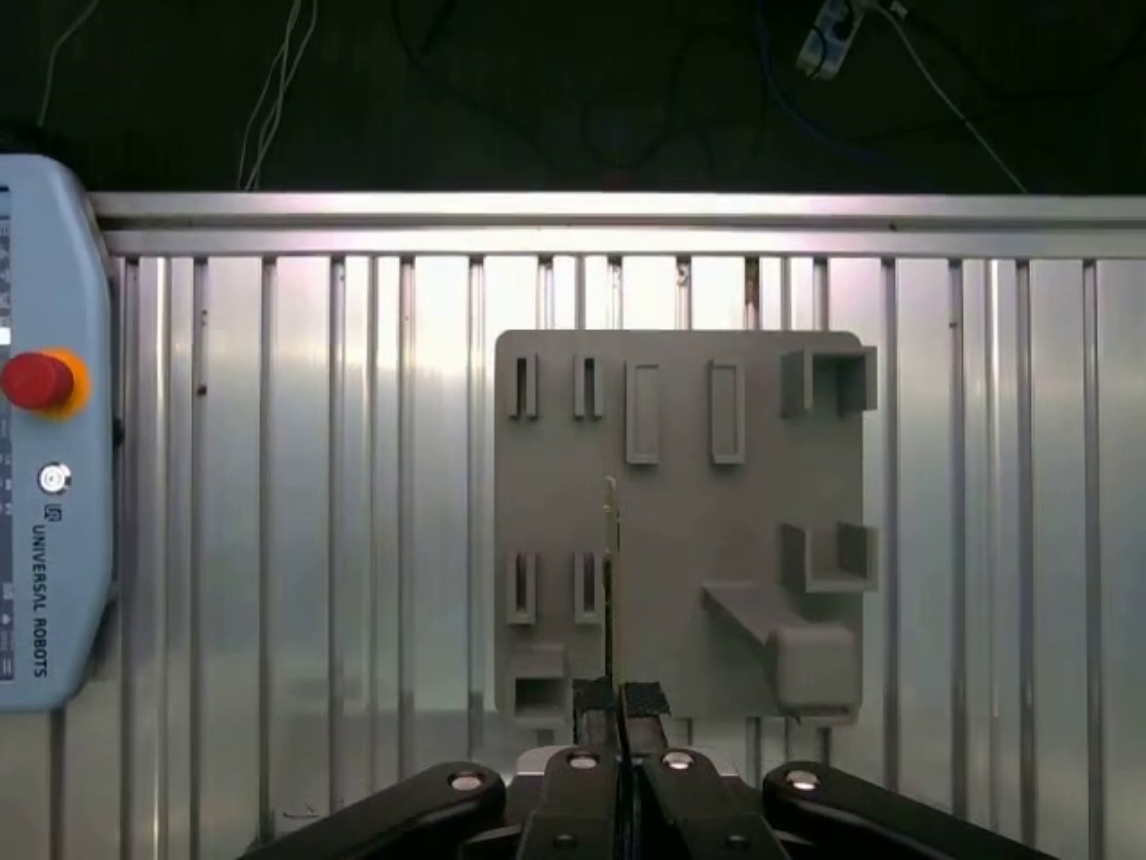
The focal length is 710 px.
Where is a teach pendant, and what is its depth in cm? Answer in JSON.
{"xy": [45, 450], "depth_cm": 36.9}
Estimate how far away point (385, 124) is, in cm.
124.7
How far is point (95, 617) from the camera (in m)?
0.372
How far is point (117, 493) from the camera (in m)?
0.400
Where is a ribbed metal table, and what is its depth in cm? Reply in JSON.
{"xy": [324, 540], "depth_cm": 40.4}
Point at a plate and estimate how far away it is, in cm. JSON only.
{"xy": [681, 520], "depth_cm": 39.8}
